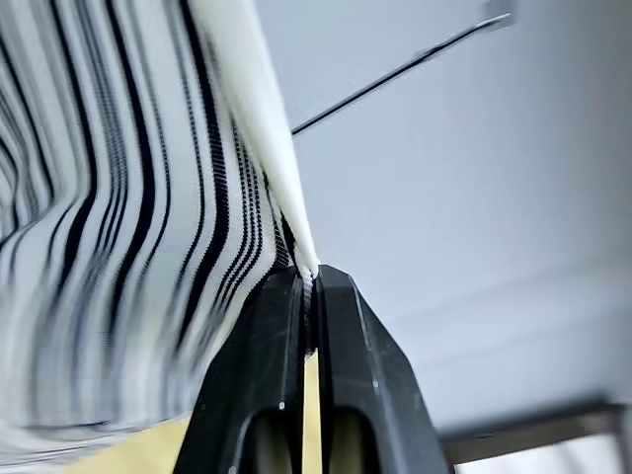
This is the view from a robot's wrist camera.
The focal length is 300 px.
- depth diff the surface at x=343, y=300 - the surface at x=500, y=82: -0.81 m
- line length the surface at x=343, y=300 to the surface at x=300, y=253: 0.02 m
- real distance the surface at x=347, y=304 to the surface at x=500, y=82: 1.10 m
